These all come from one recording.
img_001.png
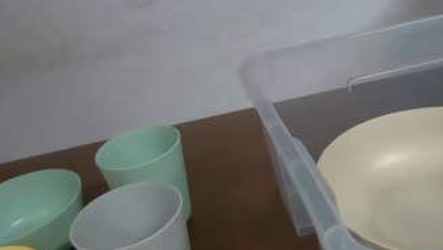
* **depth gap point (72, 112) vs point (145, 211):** 28.7 cm
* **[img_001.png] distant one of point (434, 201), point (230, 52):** Point (230, 52)
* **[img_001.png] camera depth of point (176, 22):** 58.8 cm
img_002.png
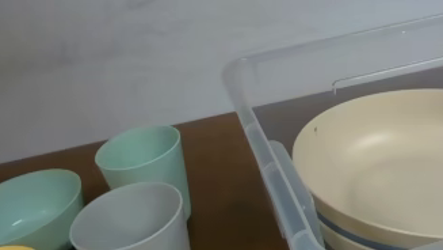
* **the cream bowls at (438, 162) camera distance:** 37.2 cm
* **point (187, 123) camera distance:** 64.0 cm
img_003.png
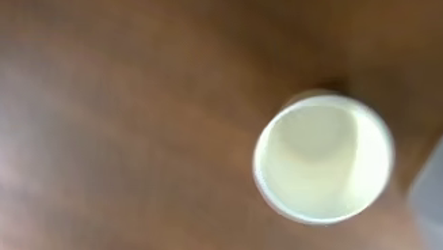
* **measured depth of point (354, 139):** 31.5 cm
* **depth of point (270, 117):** 33.0 cm
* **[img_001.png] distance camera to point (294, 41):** 61.0 cm
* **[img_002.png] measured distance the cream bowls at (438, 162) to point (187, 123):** 36.1 cm
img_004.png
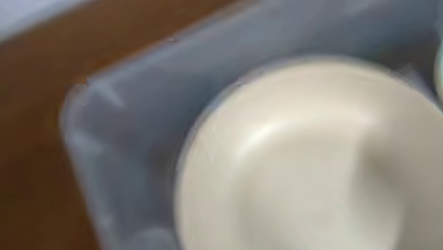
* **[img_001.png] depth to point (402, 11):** 60.3 cm
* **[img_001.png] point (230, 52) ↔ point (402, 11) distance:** 24.7 cm
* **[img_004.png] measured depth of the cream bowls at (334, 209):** 32.9 cm
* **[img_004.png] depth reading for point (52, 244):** 40.8 cm
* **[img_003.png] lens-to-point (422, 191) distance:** 32.5 cm
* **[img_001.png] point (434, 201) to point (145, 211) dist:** 23.5 cm
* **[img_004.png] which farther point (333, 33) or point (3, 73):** Point (3, 73)
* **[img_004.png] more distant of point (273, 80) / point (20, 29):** Point (20, 29)
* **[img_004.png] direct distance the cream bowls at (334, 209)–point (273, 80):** 10.9 cm
